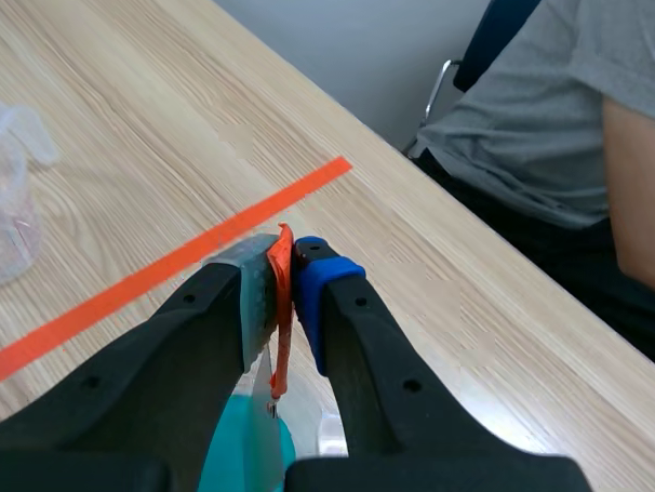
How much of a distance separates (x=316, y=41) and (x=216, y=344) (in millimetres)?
871

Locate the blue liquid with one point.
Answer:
[238, 455]

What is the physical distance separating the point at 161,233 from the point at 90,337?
0.100m

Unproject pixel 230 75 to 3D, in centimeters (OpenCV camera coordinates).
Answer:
(-11.3, -19.9, 49.0)

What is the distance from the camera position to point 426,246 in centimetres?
41.0

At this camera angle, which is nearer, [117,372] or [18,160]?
[117,372]

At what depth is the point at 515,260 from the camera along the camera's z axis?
16.71 inches

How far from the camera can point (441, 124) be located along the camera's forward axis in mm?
729

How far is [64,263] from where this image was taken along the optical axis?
32.5 cm

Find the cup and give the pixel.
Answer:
[2, 191]

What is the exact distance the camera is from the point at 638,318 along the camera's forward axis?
58.7 centimetres

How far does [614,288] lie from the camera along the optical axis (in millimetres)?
613

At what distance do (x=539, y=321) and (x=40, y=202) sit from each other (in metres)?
0.450

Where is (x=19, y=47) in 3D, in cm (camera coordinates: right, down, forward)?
(-32.6, -21.1, 44.2)

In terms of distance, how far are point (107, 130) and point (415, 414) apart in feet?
1.428

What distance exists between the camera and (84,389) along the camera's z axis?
61 mm

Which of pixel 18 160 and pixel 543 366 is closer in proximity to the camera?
pixel 18 160

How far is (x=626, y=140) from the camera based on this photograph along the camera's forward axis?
433mm

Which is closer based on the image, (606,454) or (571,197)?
(606,454)
